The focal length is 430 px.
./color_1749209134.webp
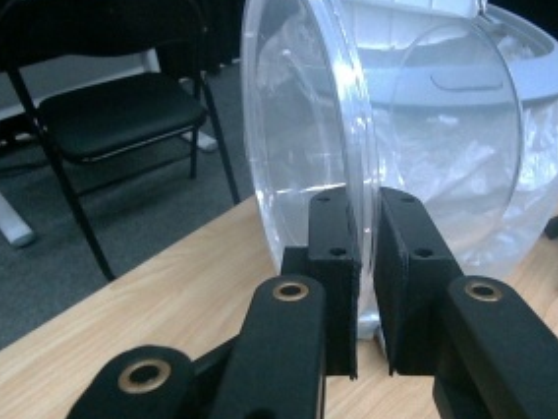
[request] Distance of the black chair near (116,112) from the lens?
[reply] 117.0 cm
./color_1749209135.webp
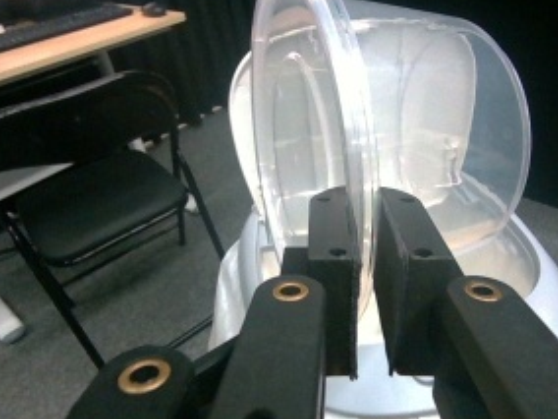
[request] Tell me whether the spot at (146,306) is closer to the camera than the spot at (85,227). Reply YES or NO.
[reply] NO
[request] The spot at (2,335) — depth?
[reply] 138.1 cm
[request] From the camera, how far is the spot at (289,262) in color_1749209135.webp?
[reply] 8.4 cm
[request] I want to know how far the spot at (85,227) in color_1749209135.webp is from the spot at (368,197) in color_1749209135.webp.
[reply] 109.0 cm
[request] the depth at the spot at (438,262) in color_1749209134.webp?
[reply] 7.5 cm
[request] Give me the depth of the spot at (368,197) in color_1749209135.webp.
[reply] 10.0 cm
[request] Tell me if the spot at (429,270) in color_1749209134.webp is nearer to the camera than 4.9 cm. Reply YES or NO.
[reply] NO
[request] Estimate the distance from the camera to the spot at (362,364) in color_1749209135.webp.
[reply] 20.6 cm
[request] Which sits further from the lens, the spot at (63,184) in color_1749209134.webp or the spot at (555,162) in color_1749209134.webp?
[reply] The spot at (63,184) in color_1749209134.webp
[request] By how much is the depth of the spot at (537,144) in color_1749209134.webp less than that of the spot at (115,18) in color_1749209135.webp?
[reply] 119.3 cm
